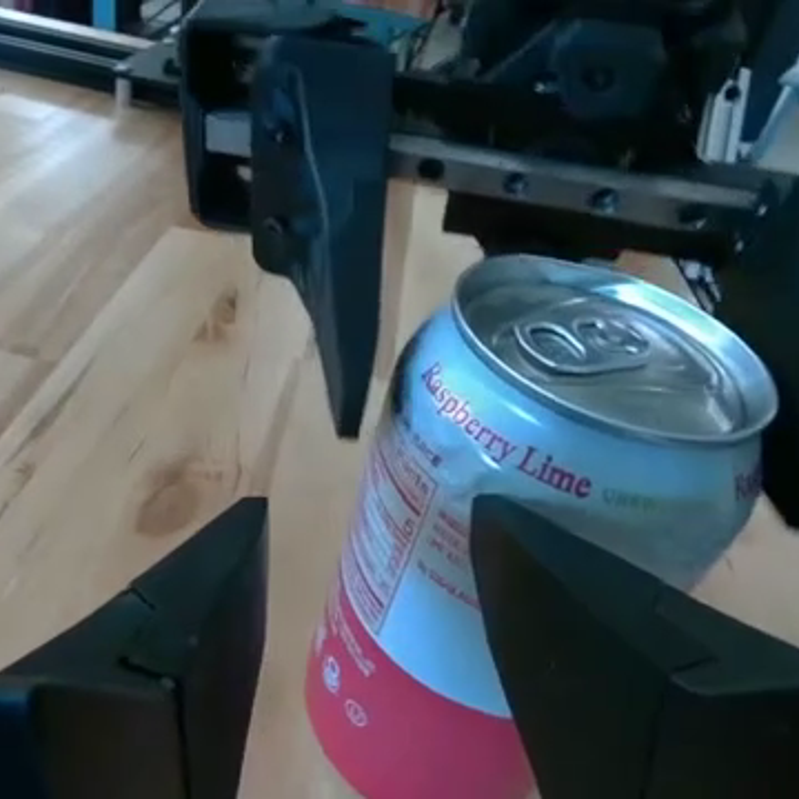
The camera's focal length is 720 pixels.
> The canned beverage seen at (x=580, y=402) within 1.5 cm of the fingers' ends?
nope
